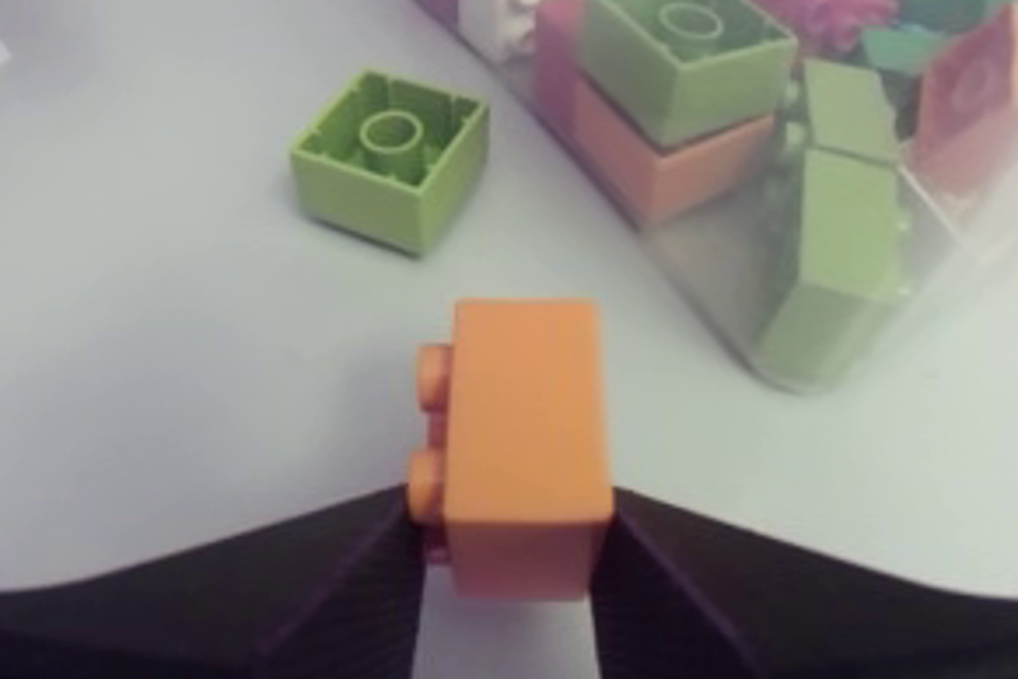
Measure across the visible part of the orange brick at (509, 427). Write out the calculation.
Actual size ≈ 3.9 cm
Endpoints: (509, 299), (509, 600)
Size in pixels = 600 − 299 = 301 px
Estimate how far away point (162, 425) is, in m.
0.144
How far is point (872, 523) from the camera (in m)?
0.136
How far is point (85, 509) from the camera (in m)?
0.131
